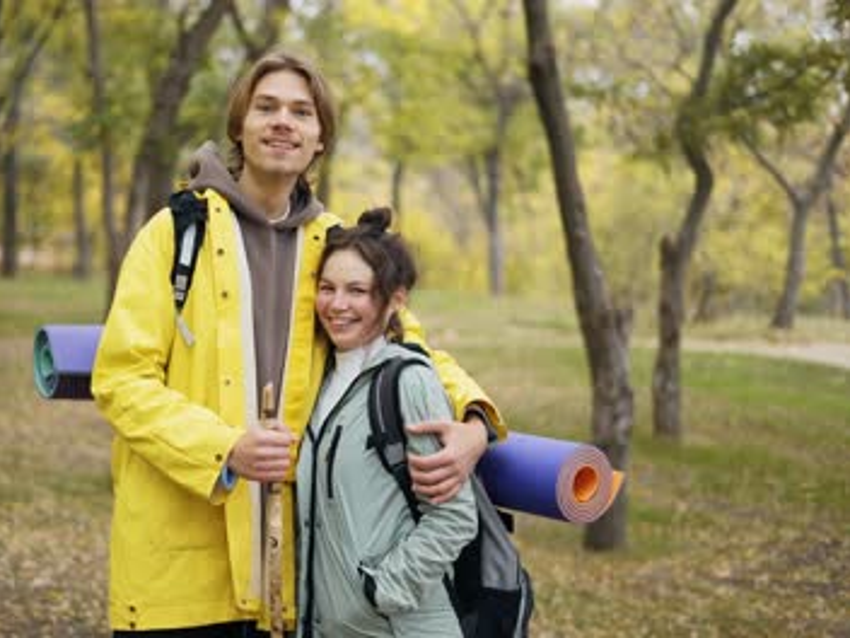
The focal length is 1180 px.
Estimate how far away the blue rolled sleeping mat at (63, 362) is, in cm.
318.2
